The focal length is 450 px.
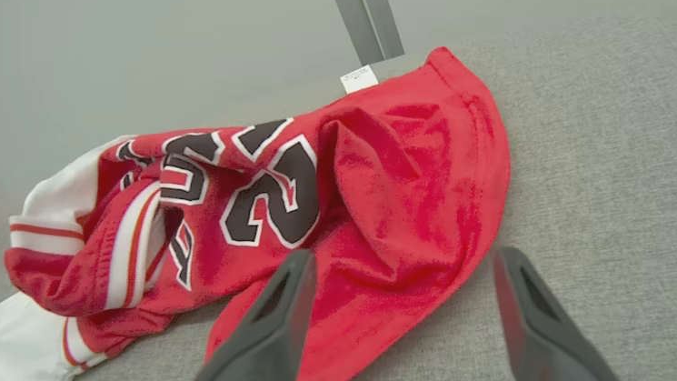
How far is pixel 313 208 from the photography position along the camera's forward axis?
0.209m

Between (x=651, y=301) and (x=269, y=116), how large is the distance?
0.332 metres

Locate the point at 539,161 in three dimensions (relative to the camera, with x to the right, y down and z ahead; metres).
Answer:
(0.105, -0.015, 0.225)

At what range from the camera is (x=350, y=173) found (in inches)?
7.89

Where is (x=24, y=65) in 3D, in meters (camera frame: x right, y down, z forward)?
(-0.579, -0.229, 0.898)

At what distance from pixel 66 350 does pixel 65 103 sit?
83.3 centimetres

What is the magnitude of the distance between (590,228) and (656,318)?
4.8 cm

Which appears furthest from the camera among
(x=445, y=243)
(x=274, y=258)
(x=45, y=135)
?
(x=45, y=135)

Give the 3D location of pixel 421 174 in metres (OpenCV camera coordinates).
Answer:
(0.044, -0.008, 0.232)

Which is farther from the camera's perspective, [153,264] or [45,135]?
[45,135]

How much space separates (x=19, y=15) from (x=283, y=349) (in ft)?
3.203

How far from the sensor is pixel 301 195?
206 mm

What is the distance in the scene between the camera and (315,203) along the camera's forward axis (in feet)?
0.684

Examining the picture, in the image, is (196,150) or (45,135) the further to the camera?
(45,135)

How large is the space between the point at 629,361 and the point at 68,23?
37.18 inches

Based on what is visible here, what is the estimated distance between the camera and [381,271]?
7.46 inches

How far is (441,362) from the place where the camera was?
0.546 ft

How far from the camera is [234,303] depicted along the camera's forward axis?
0.210 m

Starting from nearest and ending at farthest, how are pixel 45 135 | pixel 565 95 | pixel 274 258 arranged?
pixel 274 258 → pixel 565 95 → pixel 45 135

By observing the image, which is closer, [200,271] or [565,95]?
[200,271]

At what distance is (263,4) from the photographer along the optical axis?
2.415 ft

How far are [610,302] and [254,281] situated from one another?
155mm

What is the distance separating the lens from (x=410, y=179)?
0.743 ft
